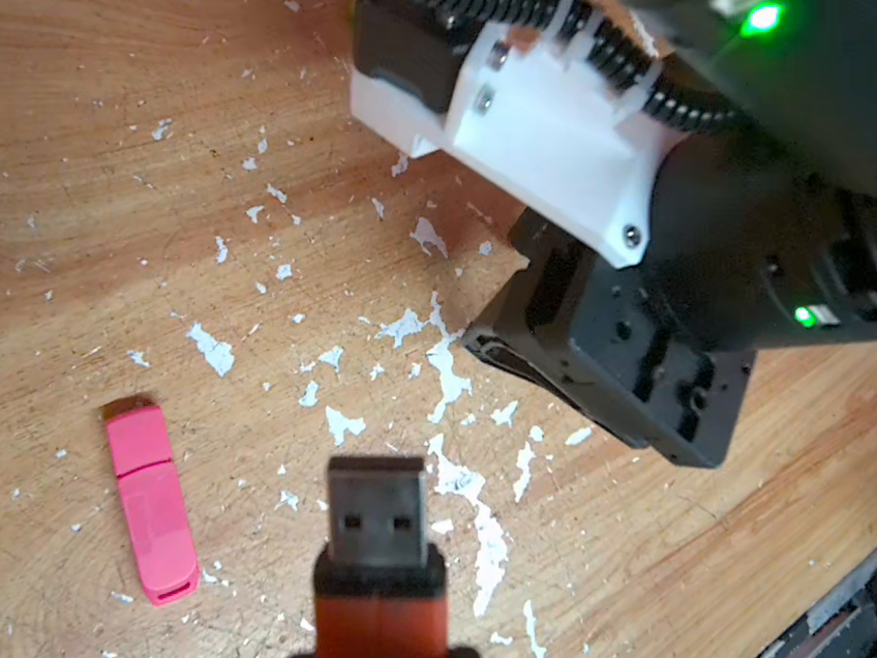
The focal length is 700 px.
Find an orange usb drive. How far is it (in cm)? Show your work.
Location: (379, 620)
Opposite edges: (315, 653), (446, 650)
Span in the image = √((446 - 315)² + (653 - 650)²) = 131 px
Actual span ≈ 1.5 cm
Depth = focal length × actual span / span in the image = 700 × 1.5 / 131 = 8.0 cm
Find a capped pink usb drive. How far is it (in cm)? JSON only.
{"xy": [151, 503], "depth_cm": 22.5}
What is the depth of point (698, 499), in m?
0.34
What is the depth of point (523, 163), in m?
0.19
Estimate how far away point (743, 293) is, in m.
0.18
